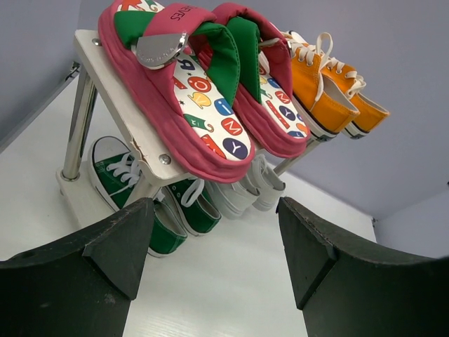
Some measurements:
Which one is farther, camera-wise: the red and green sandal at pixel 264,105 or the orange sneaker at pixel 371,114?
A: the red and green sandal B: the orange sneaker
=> B
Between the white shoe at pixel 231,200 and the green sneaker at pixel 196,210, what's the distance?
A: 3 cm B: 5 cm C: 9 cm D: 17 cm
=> C
